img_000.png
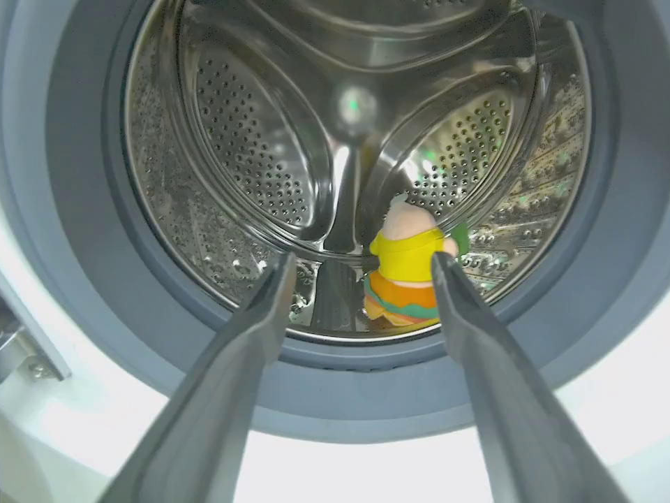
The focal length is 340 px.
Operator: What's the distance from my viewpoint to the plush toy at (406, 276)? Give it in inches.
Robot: About 16.2 inches
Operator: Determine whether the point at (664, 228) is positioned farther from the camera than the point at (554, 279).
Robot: No
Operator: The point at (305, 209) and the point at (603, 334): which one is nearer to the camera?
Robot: The point at (603, 334)
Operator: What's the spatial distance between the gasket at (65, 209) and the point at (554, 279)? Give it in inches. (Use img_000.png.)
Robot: About 11.5 inches
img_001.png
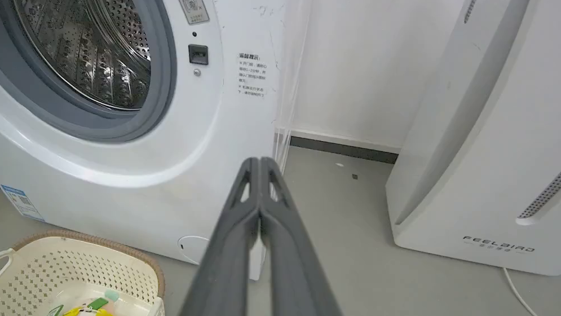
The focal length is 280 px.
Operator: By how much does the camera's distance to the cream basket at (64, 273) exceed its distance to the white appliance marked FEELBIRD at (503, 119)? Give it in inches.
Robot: About 3.0 inches
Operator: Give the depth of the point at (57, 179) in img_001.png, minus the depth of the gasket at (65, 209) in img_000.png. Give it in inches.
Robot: 12.4 inches
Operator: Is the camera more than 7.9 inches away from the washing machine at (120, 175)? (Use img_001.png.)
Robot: Yes
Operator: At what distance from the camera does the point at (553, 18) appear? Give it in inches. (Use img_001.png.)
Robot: About 14.1 inches
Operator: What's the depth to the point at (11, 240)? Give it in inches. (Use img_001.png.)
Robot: About 23.6 inches
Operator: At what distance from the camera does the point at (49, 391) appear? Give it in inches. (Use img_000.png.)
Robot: About 9.2 inches
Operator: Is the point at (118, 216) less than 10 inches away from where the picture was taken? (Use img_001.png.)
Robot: No
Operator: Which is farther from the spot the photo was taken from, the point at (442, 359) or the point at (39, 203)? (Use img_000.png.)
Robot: The point at (442, 359)
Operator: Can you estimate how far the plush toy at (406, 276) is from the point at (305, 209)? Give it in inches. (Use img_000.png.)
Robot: About 9.7 inches
